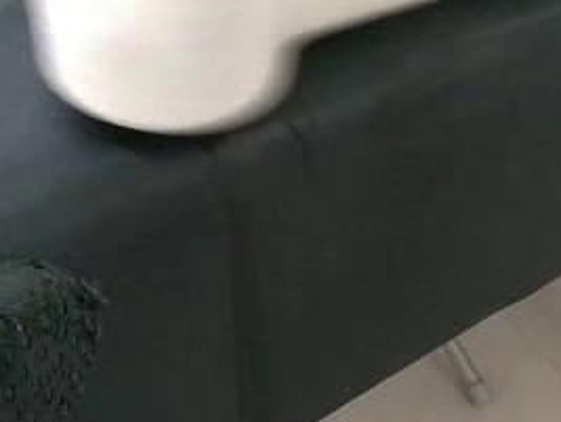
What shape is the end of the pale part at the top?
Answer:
The end of the pale part is rounded.
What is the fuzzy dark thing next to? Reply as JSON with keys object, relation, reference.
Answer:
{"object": "fuzzy dark thing", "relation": "next to", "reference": "smooth dark covering"}
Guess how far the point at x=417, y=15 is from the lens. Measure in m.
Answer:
0.230 m
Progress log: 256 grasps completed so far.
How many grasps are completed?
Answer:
256 grasps
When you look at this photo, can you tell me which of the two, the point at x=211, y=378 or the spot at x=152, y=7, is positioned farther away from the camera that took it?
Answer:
the point at x=211, y=378
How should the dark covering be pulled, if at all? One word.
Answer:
Gently
